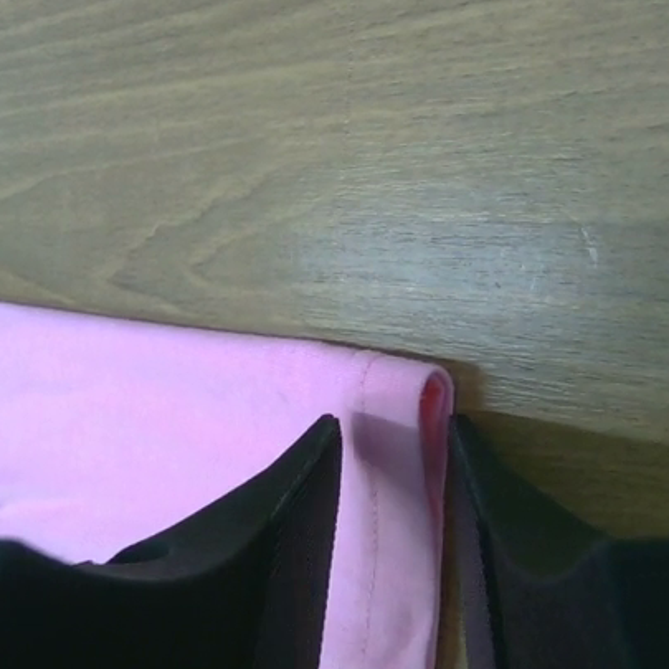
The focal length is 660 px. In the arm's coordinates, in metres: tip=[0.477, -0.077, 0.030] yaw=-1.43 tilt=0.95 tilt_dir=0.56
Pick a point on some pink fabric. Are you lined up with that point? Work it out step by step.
Pink fabric: pixel (61, 431)
Where the gripper would land if lowered vertically: (400, 427)
Offset right in the picture ≈ -0.147 m
Offset up in the picture ≈ -0.013 m
Picture right, in the arm's axes = (cos(yaw), sin(yaw)) = (cos(-1.43), sin(-1.43)) = (0.140, -0.990)
Picture up, in the arm's axes = (-sin(yaw), cos(yaw)) = (0.990, 0.140)
Move = offset right * picture right + offset up * picture up = -0.147 * (0.140, -0.990) + (-0.013) * (0.990, 0.140) = (-0.033, 0.144) m
New position = tip + move = (0.477, -0.077) + (-0.033, 0.144) = (0.444, 0.067) m
Length of the move = sqrt((-0.033)^2 + 0.144^2) = 0.148 m
Lined up (within 0.02 m)? 0.148 >= 0.02, so no
